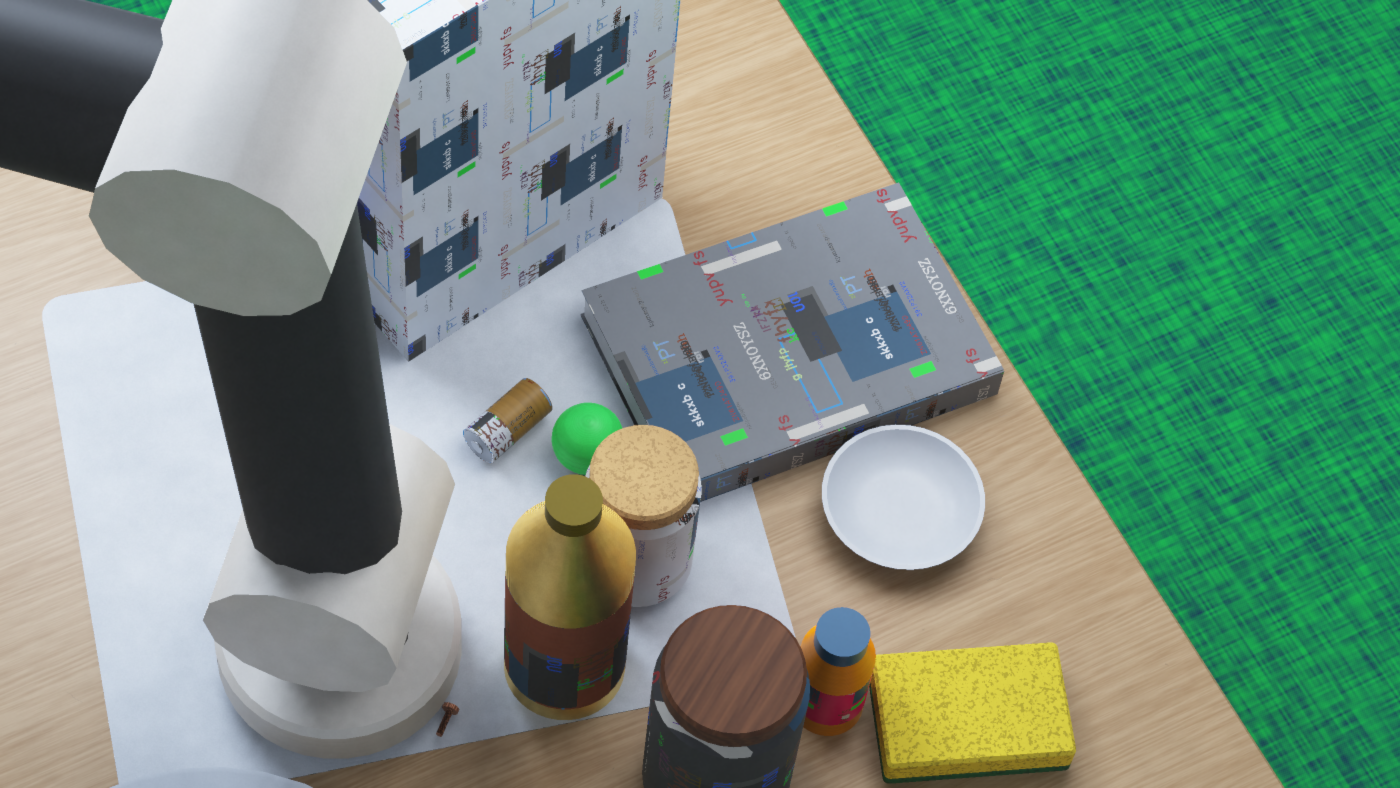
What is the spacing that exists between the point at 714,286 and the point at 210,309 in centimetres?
52.7

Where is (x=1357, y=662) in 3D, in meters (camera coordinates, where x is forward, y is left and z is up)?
(2.689, -0.579, -0.237)

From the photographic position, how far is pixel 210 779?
1.676 m

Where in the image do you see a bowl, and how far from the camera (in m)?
(903, 497), 1.813 m

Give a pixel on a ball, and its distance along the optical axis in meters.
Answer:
(582, 434), 1.778 meters

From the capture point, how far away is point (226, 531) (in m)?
1.777

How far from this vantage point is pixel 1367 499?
2773 millimetres

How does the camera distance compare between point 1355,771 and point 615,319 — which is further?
point 1355,771

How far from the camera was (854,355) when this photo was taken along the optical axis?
1831 millimetres

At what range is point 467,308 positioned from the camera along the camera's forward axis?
1842mm

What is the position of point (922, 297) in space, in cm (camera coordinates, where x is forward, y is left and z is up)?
(185.5, -13.5, 5.9)

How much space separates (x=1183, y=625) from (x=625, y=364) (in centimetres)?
102.1

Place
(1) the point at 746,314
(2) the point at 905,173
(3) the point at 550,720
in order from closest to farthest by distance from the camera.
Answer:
1. (3) the point at 550,720
2. (1) the point at 746,314
3. (2) the point at 905,173

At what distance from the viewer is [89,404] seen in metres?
1.814

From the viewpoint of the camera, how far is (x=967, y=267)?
113.10 inches

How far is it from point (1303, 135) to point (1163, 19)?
186 millimetres

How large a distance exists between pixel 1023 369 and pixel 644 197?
3.240ft

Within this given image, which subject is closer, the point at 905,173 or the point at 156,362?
the point at 156,362

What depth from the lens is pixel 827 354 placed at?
1830mm
